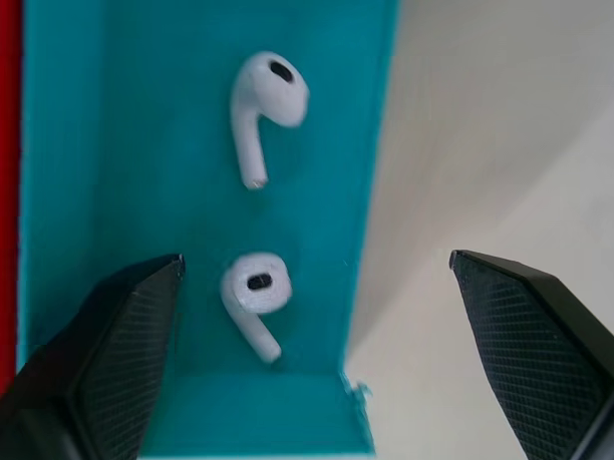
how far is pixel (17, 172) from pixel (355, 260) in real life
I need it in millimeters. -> 98
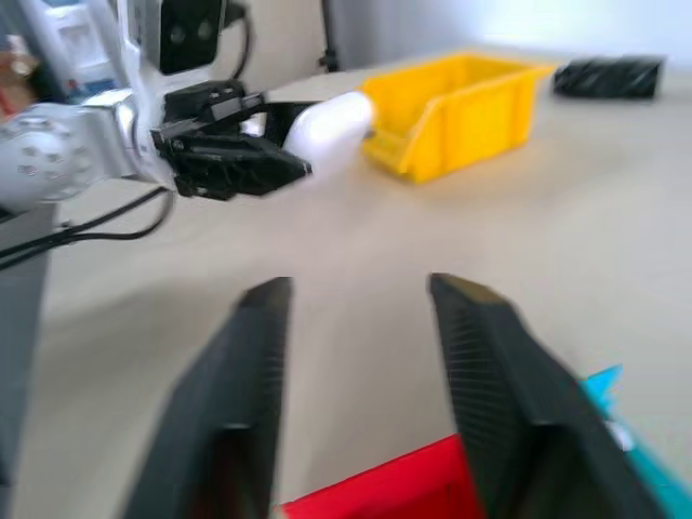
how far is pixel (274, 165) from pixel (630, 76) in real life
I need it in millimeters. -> 519
